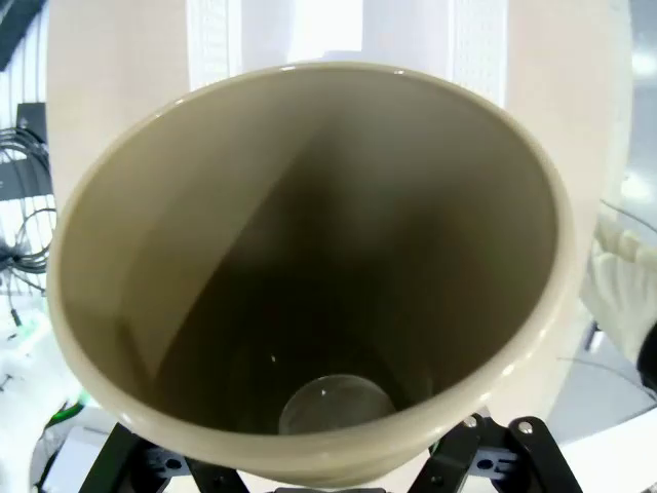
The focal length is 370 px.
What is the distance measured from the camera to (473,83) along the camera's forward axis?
296 mm

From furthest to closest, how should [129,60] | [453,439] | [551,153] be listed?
[551,153] → [129,60] → [453,439]

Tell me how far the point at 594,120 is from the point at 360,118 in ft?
1.216

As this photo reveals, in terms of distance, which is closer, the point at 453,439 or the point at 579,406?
the point at 453,439

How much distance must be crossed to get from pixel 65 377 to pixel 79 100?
47.0 cm

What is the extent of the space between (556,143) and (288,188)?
33.7 cm

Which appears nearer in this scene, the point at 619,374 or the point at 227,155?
the point at 227,155

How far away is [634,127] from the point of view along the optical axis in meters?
1.076

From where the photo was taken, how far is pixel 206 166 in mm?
96

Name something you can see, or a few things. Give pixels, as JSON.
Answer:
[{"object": "cup", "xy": [309, 258]}]

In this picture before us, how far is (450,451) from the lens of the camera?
0.271ft

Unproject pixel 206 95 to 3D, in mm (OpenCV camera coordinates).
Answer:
(-31, -42, 86)

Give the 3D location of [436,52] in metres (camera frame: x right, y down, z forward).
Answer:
(0.094, -0.180, 0.284)

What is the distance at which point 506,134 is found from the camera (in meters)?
0.070

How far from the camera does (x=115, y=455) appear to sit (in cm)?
7.4

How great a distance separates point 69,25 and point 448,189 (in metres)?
0.376

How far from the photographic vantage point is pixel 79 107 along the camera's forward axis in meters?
0.275

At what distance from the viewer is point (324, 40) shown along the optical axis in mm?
276
